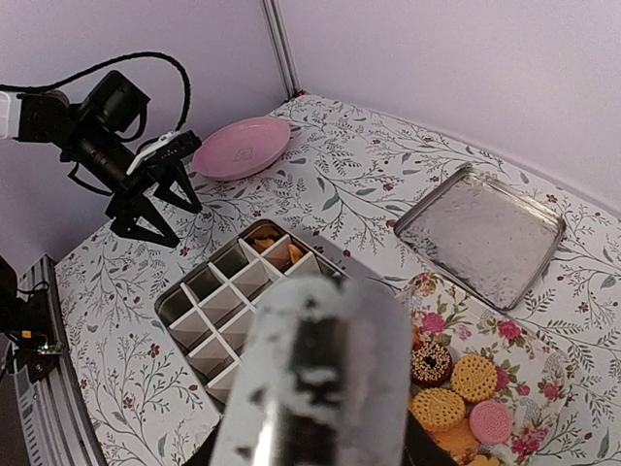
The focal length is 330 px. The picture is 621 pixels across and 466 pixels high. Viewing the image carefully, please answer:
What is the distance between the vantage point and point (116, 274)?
47.6cm

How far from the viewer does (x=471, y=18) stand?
38.2 cm

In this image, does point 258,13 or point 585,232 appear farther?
point 258,13

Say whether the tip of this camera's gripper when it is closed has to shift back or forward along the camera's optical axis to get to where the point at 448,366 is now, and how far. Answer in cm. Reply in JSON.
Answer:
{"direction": "forward", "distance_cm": 18.1}

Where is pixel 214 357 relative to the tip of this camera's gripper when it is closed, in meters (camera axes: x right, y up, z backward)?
(-0.101, -0.078, -0.220)

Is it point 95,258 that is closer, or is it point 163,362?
point 163,362

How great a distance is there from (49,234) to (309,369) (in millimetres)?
761

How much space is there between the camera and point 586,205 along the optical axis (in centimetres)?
37.2

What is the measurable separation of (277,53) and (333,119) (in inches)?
10.53

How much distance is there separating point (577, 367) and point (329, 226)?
0.36 metres

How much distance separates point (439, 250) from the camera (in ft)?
1.26

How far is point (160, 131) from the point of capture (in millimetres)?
644

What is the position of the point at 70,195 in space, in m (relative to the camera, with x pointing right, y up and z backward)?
(-0.509, 0.074, -0.568)

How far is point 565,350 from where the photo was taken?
261mm

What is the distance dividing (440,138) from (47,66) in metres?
0.73

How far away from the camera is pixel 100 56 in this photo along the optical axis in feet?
1.58

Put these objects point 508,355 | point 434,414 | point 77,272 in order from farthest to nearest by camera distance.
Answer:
1. point 77,272
2. point 508,355
3. point 434,414

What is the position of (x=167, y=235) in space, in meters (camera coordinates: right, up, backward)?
(-0.176, -0.006, -0.377)

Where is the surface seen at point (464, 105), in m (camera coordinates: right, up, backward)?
(0.260, 0.214, -0.496)

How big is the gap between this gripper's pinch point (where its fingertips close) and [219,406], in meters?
0.23

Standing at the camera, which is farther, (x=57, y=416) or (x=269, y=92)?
(x=269, y=92)

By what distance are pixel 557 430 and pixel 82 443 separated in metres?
0.53

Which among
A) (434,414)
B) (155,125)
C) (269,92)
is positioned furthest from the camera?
(269,92)

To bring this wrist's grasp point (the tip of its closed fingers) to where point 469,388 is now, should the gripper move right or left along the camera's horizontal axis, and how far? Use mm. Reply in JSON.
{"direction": "right", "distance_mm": 143}

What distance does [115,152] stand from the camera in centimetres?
35.3

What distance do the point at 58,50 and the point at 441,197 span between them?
706mm

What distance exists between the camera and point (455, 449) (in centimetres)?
21.8
